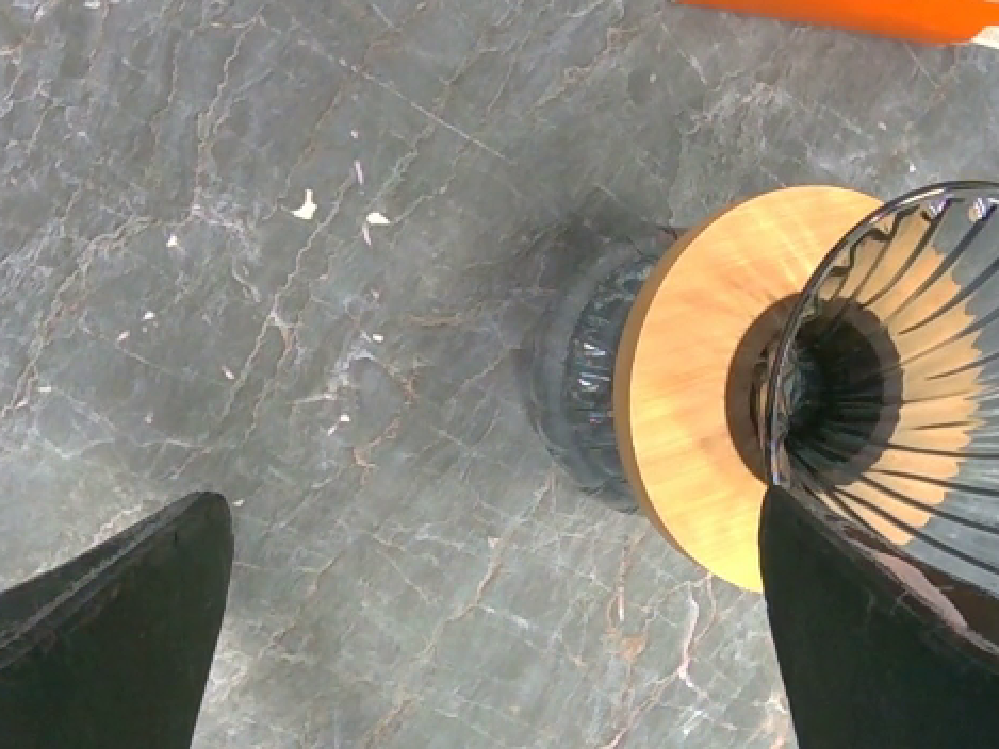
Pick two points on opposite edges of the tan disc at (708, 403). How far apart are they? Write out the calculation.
Real size ≈ 10.1 cm
Edges: (667, 537), (775, 192)
Apparent size = sqrt((775 - 667)^2 + (537 - 192)^2) = 362 px
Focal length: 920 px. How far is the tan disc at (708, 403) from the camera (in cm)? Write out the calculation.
Distance = focal length * real size / apparent size = 920 * 10.1 / 362 = 25.7 cm
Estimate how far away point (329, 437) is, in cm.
33.2
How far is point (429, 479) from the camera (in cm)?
34.5
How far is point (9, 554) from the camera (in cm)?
30.3
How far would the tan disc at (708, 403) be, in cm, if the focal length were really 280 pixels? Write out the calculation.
Distance = focal length * real size / apparent size = 280 * 10.1 / 362 = 7.8 cm
